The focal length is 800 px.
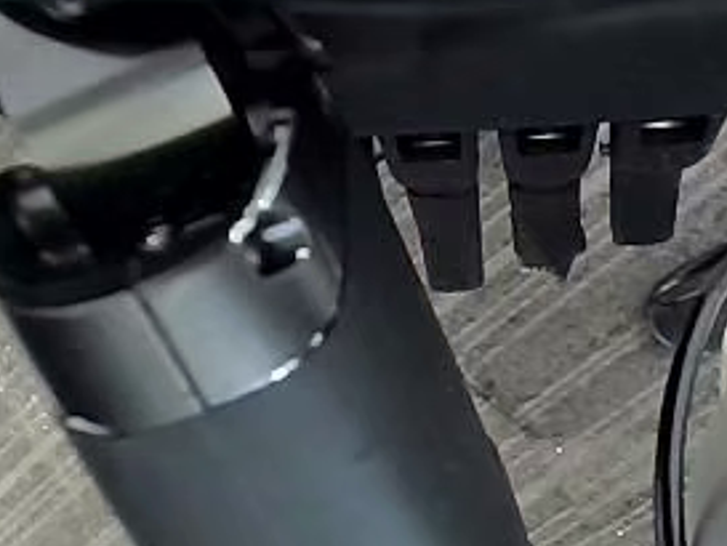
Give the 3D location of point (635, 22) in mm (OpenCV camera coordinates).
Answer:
(21, -19, 61)

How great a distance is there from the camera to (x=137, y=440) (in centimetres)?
7.0

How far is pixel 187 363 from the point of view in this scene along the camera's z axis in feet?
0.21

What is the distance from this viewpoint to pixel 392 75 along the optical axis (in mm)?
71

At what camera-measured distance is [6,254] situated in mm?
71

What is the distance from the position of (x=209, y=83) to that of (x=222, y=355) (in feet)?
0.07

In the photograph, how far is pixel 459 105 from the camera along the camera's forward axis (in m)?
0.08

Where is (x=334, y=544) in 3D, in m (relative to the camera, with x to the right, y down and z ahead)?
(-0.003, 0.026, 0.077)

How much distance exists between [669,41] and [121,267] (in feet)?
0.15

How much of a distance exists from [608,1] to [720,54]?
14mm

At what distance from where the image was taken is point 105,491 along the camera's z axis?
0.08 metres

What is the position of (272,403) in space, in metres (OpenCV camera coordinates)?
(-0.008, 0.011, 0.069)

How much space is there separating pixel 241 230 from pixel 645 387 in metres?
0.62

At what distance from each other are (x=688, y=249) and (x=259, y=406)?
593mm

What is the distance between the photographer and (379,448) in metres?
0.08

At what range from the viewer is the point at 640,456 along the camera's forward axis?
2.098ft

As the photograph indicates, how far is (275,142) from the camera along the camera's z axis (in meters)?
0.07
